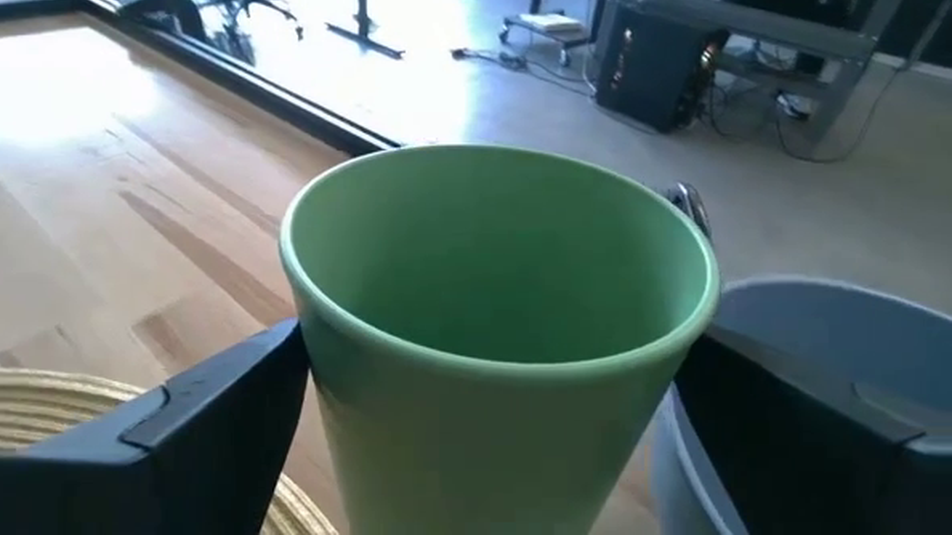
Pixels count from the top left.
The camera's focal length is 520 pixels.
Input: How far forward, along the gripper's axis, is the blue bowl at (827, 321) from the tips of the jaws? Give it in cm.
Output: It's 7.9 centimetres.
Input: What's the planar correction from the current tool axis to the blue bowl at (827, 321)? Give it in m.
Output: It's 0.133 metres to the right and 0.039 metres down.
